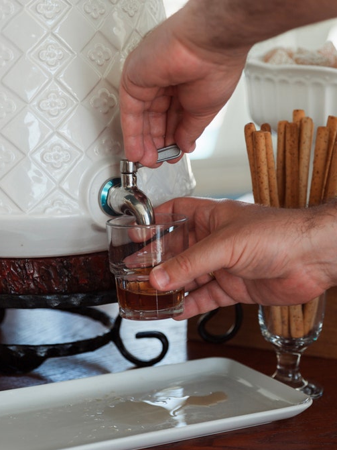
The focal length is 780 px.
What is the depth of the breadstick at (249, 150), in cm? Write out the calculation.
Edges: (250, 122), (254, 202)
Real size: about 9.9 cm
Apparent size = sqrt((254 - 250)^2 + (202 - 122)^2) = 80 px
Distance from the camera = focal length * real size / apparent size = 780 * 9.9 / 80 = 96.5 cm
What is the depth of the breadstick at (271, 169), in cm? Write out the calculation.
Edges: (268, 131), (275, 207)
Real size: about 9.5 cm
Apparent size = sqrt((275 - 268)^2 + (207 - 131)^2) = 76 px
Distance from the camera = focal length * real size / apparent size = 780 * 9.5 / 76 = 97.5 cm
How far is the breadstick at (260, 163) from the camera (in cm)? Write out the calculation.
Edges: (259, 131), (263, 205)
Real size: about 9.1 cm
Apparent size = sqrt((263 - 259)^2 + (205 - 131)^2) = 74 px
Distance from the camera = focal length * real size / apparent size = 780 * 9.1 / 74 = 95.9 cm
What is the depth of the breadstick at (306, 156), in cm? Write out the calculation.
Edges: (307, 117), (303, 207)
Real size: about 11.2 cm
Apparent size = sqrt((307 - 303)^2 + (207 - 117)^2) = 90 px
Distance from the camera = focal length * real size / apparent size = 780 * 11.2 / 90 = 97.1 cm
